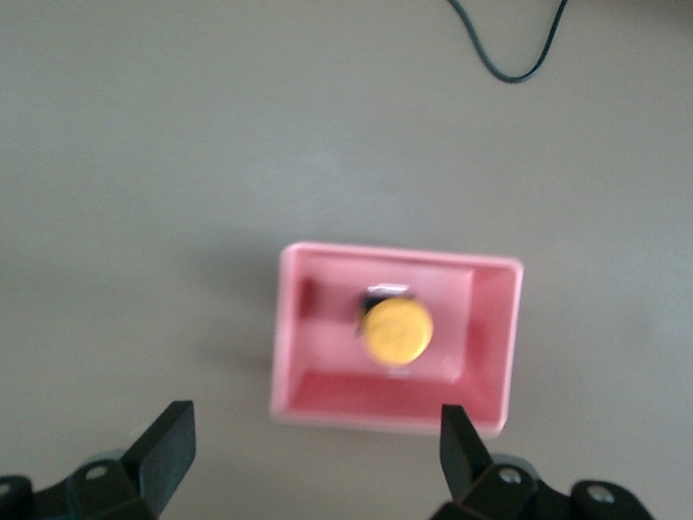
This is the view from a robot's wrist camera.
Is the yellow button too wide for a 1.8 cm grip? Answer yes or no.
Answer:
Yes
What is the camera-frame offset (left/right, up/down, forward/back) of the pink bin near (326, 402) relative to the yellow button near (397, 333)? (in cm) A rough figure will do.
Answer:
Left: 4 cm; down: 5 cm; forward: 4 cm
